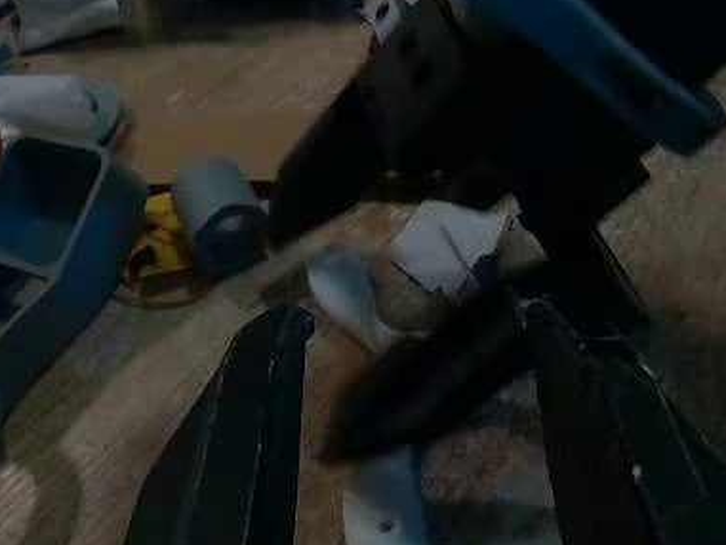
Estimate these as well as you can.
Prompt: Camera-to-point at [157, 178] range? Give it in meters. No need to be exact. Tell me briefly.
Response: 0.29 m from the camera.

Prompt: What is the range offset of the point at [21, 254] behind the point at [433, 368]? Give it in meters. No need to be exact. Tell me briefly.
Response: My estimate is 0.06 m.

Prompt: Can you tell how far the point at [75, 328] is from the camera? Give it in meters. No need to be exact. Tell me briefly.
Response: The depth is 0.25 m.

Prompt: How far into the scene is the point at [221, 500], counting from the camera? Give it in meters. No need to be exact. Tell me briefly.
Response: Somewhere near 0.07 m.

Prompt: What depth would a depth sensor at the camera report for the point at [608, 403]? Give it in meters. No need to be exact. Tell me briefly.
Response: About 0.08 m from the camera.

